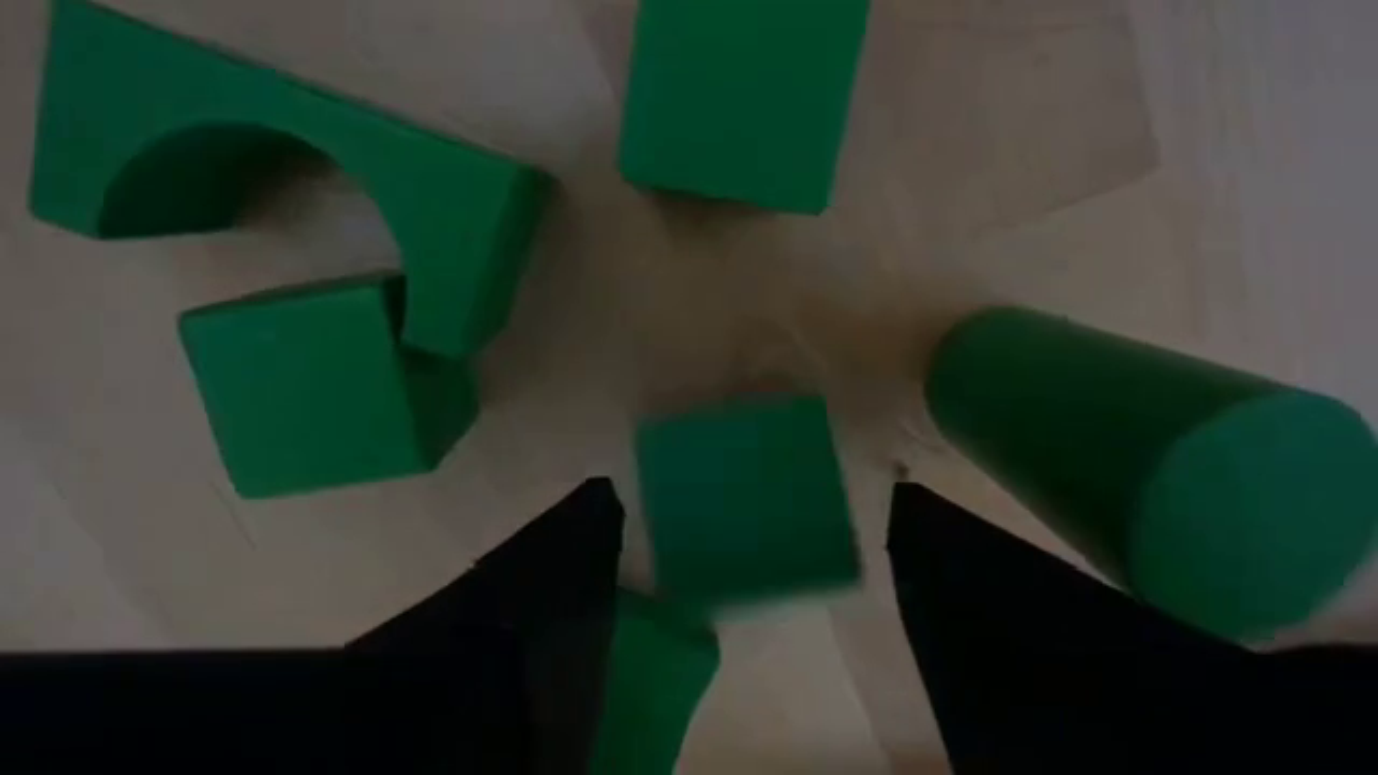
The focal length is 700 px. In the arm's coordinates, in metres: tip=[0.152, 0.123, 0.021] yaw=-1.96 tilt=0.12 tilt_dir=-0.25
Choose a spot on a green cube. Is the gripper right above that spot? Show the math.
Green cube: at (748, 500)
Spot straight below the gripper: (761, 509)
Gap right in the image ≈ -0.002 m
Gap up in the image ≈ 0.003 m
Image right, in the arm's axes = (cos(yaw), sin(yaw)) = (cos(-1.96), sin(-1.96)) = (-0.379, -0.925)
Image up, in the arm's axes = (-sin(yaw), cos(yaw)) = (0.925, -0.379)
Move = gap right * image right + gap up * image up = -0.002 * (-0.379, -0.925) + 0.003 * (0.925, -0.379) = (0.004, 0.001) m
Goal = tip + move = (0.152, 0.123) + (0.004, 0.001) = (0.156, 0.124) m
Distance to move = sqrt(0.004^2 + 0.001^2) = 0.004 m
Lined up (within 0.02 m)? 0.004 < 0.02, so yes
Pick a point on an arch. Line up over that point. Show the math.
Arch: at (397, 177)
Spot straight below the gripper: (761, 509)
Gap right in the image ≈ -0.051 m
Gap up in the image ≈ 0.050 m
Image right, in the arm's axes = (cos(yaw), sin(yaw)) = (cos(-1.96), sin(-1.96)) = (-0.379, -0.925)
Image up, in the arm's axes = (-sin(yaw), cos(yaw)) = (0.925, -0.379)
Move = gap right * image right + gap up * image up = -0.051 * (-0.379, -0.925) + 0.050 * (0.925, -0.379) = (0.066, 0.028) m
Goal = tip + move = (0.152, 0.123) + (0.066, 0.028) = (0.218, 0.151) m
Distance to move = sqrt(0.066^2 + 0.028^2) = 0.072 m
Lined up to begin with (within 0.02 m)? 0.072 >= 0.02, so no
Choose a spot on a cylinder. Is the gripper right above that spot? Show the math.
Cylinder: at (1131, 461)
Spot straight below the gripper: (761, 509)
Gap right in the image ≈ 0.039 m
Gap up in the image ≈ 0.018 m
Image right, in the arm's axes = (cos(yaw), sin(yaw)) = (cos(-1.96), sin(-1.96)) = (-0.379, -0.925)
Image up, in the arm's axes = (-sin(yaw), cos(yaw)) = (0.925, -0.379)
Move = gap right * image right + gap up * image up = 0.039 * (-0.379, -0.925) + 0.018 * (0.925, -0.379) = (0.002, -0.043) m
Goal = tip + move = (0.152, 0.123) + (0.002, -0.043) = (0.154, 0.080) m
Distance to move = sqrt(0.002^2 + (-0.043)^2) = 0.043 m
Lined up (within 0.02 m)? 0.043 >= 0.02, so no
